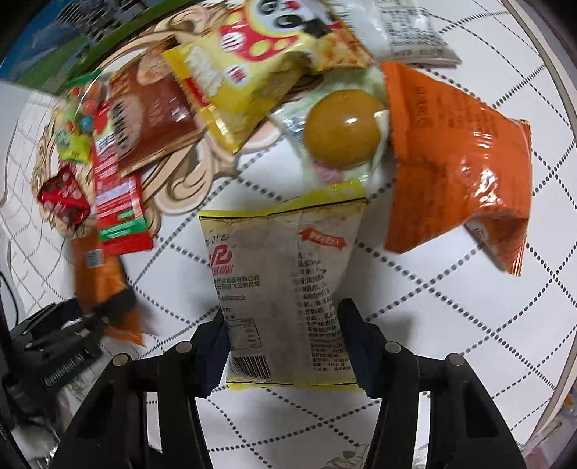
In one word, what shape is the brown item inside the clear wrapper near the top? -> Round
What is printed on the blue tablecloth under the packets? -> The tablecloth is white, with dark dotted lines.
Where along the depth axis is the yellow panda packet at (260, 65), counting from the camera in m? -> The depth is 0.077 meters.
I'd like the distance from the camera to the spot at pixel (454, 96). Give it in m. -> I'd say 0.064 meters.
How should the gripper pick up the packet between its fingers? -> Close the fingers gently on both sides so the thin wrapper and its contents aren't crushed.
